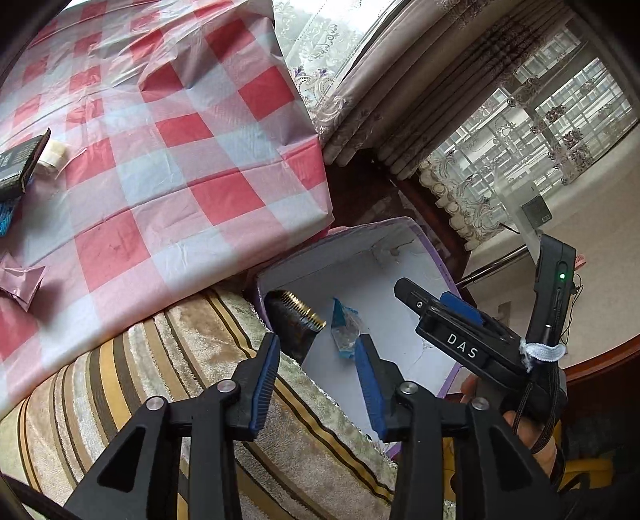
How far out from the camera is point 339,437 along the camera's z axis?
0.398ft

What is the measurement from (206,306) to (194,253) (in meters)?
0.041

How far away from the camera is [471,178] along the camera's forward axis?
51.41 inches

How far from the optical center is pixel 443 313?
153mm

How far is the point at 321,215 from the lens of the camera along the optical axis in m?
0.251

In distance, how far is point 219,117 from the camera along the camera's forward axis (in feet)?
0.764

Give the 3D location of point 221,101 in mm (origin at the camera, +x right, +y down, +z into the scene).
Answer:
(-115, -216, 231)

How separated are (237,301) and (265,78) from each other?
256 millimetres

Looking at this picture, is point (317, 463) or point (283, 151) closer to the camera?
point (317, 463)

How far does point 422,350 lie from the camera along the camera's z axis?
1.460 ft

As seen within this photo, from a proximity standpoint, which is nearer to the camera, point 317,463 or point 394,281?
point 317,463

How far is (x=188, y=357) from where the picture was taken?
0.116 m

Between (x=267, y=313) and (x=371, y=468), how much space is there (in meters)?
0.155

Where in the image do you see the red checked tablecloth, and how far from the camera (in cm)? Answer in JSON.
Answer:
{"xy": [168, 160], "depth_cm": 18.8}

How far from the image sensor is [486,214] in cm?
133.7

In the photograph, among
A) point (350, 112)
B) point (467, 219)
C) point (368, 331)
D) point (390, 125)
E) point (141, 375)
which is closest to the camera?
point (141, 375)

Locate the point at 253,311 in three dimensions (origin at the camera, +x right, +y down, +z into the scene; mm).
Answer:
(-52, 28, 200)

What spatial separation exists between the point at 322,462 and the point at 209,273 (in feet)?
0.475

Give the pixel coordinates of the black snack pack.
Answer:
(294, 320)
